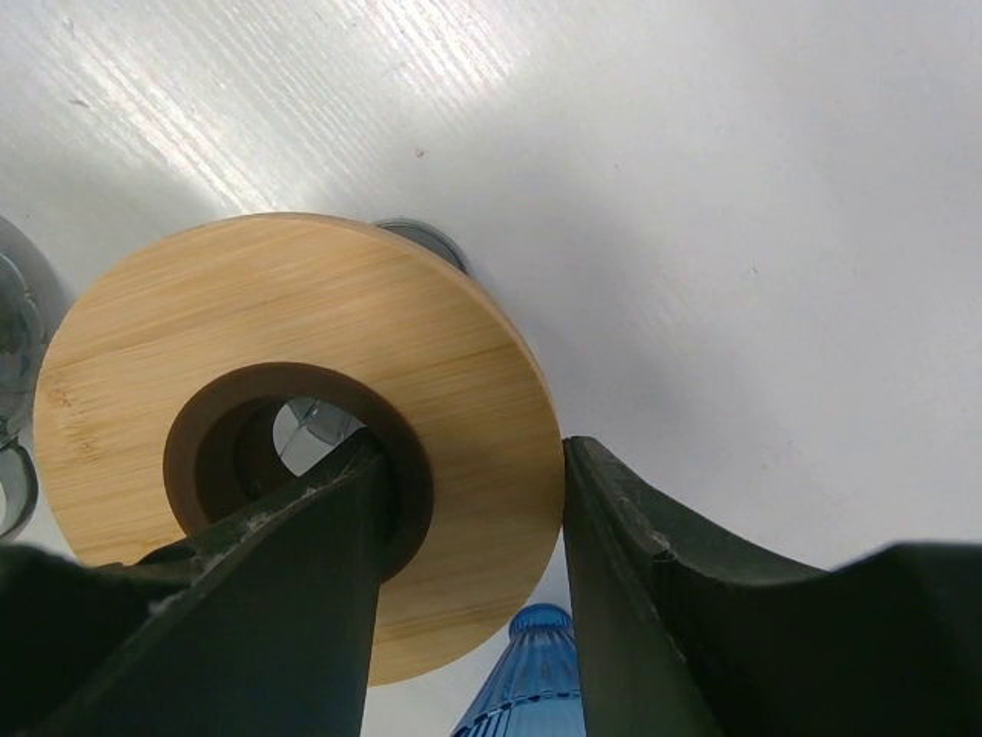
<question>right shift needed to reach the blue ribbed dripper? (Y/N)</question>
<answer>Y</answer>
<question>Tell me the distance from the viewpoint to the blue ribbed dripper.</question>
<answer>That's 0.202 m.</answer>
